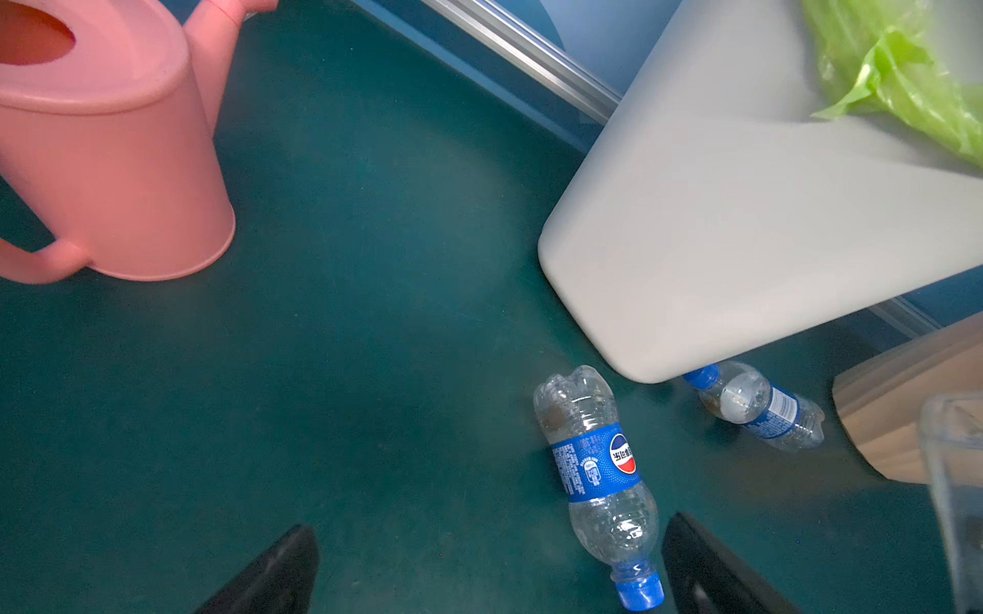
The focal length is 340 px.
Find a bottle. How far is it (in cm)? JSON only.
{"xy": [612, 504], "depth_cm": 23.7}
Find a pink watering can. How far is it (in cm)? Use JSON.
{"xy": [110, 80], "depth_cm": 14.4}
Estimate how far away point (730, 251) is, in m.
0.224
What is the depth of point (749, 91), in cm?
18.5
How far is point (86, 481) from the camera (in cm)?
17.4
